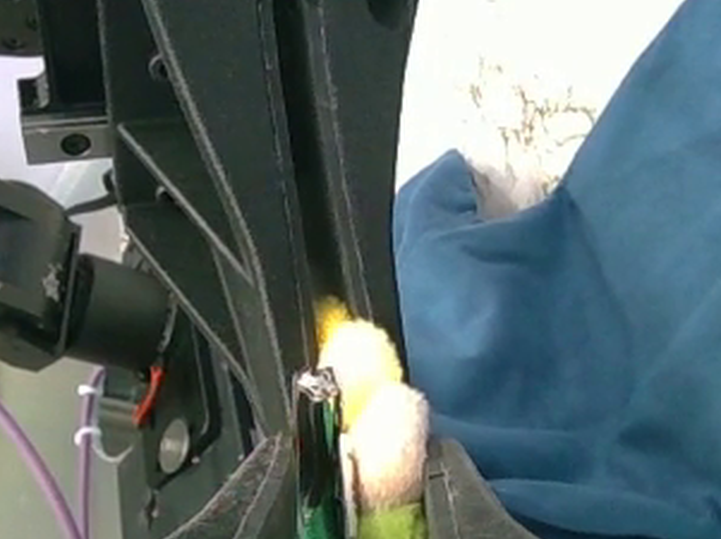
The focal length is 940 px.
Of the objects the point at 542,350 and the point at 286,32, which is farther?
the point at 542,350

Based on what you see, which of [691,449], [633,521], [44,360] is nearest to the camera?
[633,521]

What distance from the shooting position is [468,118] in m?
0.415

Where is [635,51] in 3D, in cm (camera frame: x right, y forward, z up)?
(10.2, 34.8, 8.0)

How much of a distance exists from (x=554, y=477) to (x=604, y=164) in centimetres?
13.0

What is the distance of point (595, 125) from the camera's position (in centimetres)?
34.6

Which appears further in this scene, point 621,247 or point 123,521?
point 123,521

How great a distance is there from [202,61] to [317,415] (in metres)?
0.055

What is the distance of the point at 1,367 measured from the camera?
83.3cm

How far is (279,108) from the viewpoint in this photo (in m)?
0.152

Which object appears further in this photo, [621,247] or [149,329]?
[149,329]

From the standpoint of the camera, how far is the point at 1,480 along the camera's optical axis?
2.485ft

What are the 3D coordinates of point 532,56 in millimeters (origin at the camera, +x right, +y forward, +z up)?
(72, 393, 88)

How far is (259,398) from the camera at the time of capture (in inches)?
6.64

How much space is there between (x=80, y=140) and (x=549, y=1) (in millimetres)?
252

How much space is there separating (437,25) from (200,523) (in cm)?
38.3

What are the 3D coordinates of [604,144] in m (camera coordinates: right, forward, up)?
(0.089, 0.340, 0.045)

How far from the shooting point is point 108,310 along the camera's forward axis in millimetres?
543

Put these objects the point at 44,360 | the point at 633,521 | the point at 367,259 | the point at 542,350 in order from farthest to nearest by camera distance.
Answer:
the point at 44,360 → the point at 542,350 → the point at 633,521 → the point at 367,259

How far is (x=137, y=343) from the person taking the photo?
55.8 cm

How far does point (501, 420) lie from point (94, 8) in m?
0.159

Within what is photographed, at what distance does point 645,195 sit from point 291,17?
0.654 feet

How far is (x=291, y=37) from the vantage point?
0.154 m
